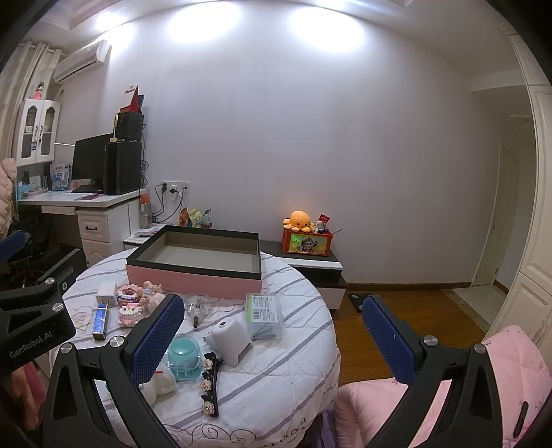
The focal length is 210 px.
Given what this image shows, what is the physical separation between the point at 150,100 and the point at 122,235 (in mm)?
1078

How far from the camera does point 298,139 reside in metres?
1.400

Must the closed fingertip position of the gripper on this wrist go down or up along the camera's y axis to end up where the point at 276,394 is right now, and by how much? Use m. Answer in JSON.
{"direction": "down", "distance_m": 0.155}

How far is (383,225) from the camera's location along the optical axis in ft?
5.334

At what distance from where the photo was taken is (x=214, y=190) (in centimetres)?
149.3

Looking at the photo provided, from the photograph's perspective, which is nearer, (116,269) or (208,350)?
(208,350)

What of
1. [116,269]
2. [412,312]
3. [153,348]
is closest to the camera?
[153,348]

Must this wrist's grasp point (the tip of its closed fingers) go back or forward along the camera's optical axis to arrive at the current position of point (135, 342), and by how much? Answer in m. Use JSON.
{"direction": "back", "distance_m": 0.067}

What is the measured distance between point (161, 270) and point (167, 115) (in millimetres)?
1465

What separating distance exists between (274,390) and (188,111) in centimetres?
166.8

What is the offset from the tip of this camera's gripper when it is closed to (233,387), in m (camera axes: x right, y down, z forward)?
(-0.048, 0.146, 0.078)

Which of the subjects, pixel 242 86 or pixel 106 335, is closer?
pixel 106 335

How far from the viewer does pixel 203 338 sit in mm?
283

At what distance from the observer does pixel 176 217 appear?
1.536 meters

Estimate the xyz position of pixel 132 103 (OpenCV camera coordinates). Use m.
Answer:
(-0.966, -0.922, 1.019)

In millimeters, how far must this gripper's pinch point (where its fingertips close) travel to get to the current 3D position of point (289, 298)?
298

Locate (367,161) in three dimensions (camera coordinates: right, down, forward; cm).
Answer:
(73.9, -57.7, 145.5)

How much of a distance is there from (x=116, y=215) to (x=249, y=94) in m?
1.226

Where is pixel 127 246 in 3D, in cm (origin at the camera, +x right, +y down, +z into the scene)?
(-97.8, 6.6, 120.0)

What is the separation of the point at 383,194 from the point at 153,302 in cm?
172.2

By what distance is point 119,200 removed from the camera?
1.094 metres

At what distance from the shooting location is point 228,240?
596 mm

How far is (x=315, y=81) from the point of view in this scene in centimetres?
124.4

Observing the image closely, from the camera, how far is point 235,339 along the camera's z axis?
0.250m

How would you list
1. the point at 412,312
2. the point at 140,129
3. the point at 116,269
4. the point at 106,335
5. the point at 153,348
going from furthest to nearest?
the point at 412,312
the point at 140,129
the point at 116,269
the point at 106,335
the point at 153,348

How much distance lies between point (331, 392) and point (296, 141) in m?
1.471

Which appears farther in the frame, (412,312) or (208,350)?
(412,312)
